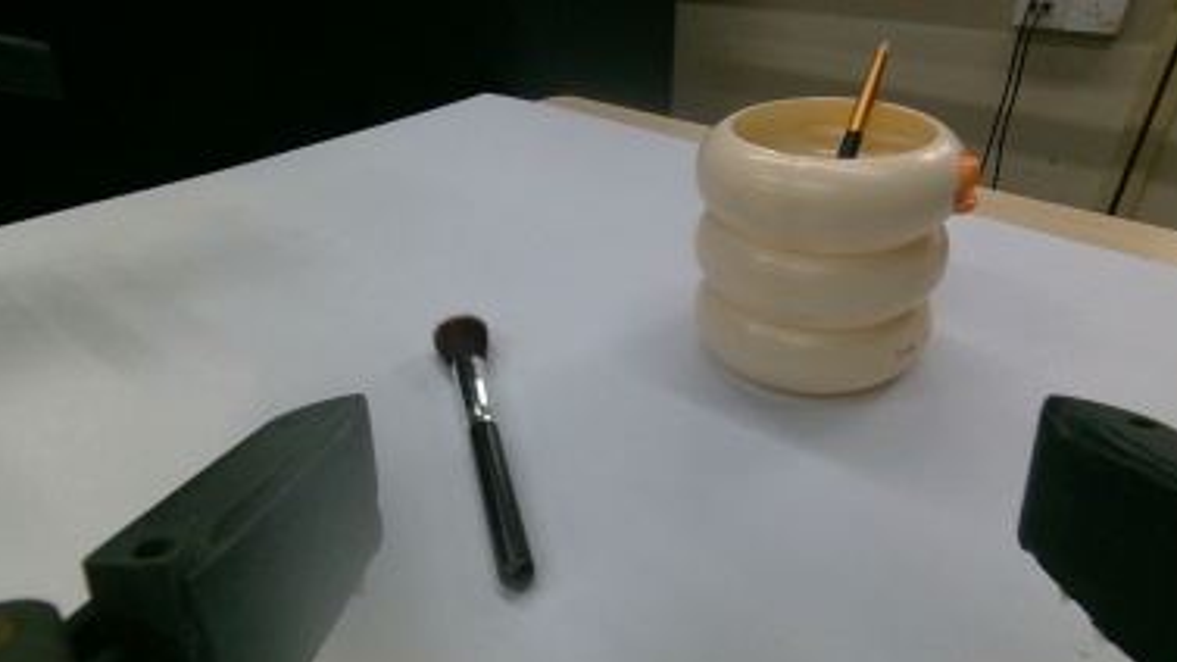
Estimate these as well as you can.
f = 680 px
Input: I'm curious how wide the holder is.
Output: About 9.4 cm.
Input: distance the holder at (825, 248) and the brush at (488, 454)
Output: About 14.1 cm.
